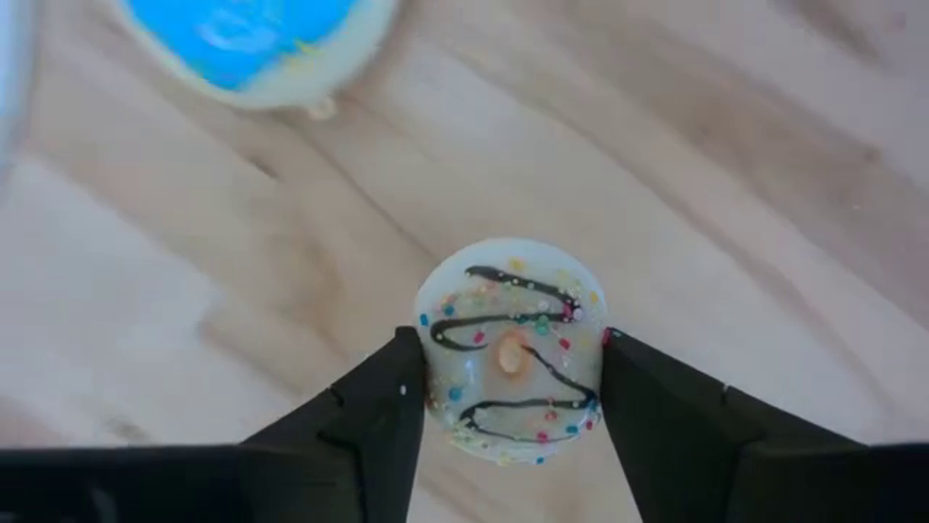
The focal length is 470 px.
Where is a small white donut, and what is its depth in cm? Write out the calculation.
Pixel: (511, 304)
Edges: (510, 238), (510, 462)
Size in pixels = 462 - 238 = 224 px
Actual size ≈ 4.9 cm
Depth = focal length · actual size / size in pixels = 470 · 4.9 / 224 = 10.3 cm
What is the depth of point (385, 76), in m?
0.148
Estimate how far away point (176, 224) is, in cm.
16.3
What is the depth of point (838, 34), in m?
0.135
